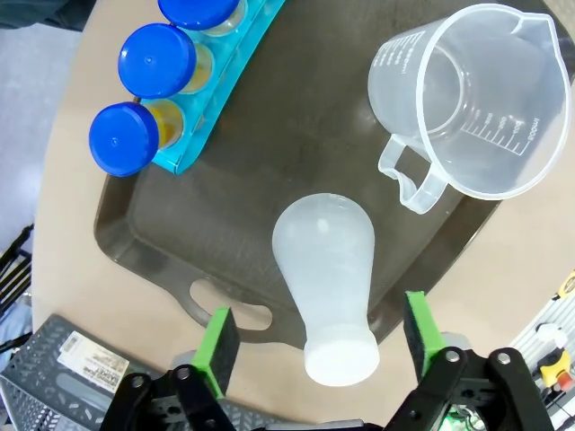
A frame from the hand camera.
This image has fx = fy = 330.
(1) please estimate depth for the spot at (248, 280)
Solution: ~299 mm.
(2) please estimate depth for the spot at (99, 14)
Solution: ~198 mm.
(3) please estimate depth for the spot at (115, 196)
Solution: ~246 mm.
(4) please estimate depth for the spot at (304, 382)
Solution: ~372 mm.
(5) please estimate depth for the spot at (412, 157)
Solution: ~246 mm.
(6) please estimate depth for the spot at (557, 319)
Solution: ~521 mm.
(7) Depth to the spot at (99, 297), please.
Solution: ~321 mm.
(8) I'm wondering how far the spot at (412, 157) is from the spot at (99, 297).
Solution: ~353 mm.
